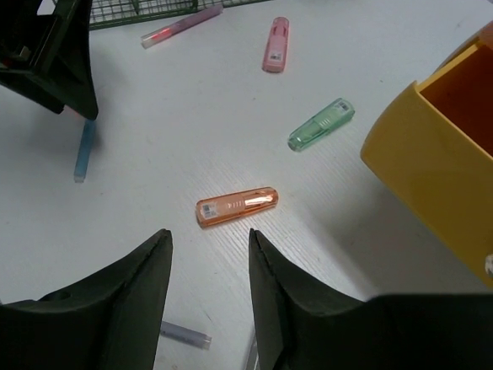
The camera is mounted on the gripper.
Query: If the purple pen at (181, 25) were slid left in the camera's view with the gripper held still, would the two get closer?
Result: no
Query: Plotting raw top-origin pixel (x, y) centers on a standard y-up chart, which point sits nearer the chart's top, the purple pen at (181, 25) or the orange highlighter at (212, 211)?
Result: the orange highlighter
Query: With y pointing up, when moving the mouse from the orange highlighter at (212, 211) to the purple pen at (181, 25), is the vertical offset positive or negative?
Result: positive
